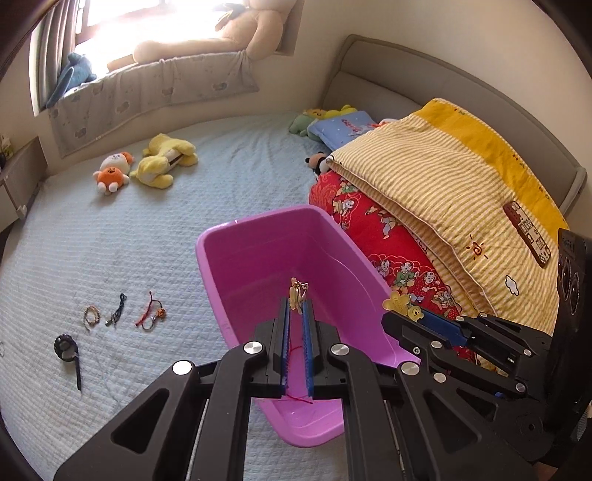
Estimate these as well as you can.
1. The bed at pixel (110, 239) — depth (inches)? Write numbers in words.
Twenty inches.
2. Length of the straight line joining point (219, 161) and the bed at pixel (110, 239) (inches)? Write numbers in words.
Twenty inches.
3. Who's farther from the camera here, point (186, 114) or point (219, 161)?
Point (186, 114).
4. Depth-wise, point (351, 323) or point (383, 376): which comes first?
Point (383, 376).
